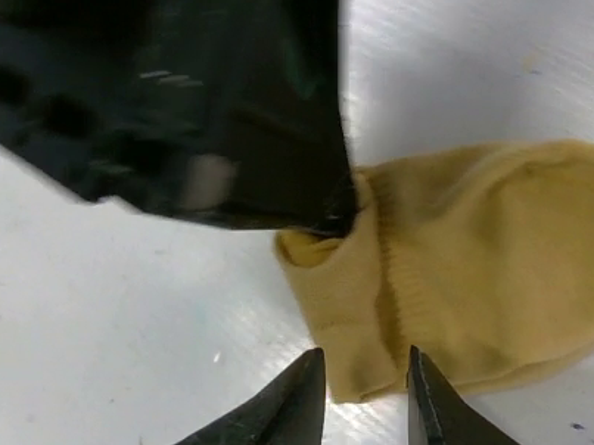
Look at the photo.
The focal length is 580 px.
In this picture, how far from the camera is the mustard-yellow fabric ankle sock at (498,257)?
167 millimeters.
State whether the mustard-yellow fabric ankle sock at (498,257) appears left or right of the gripper.
Right.
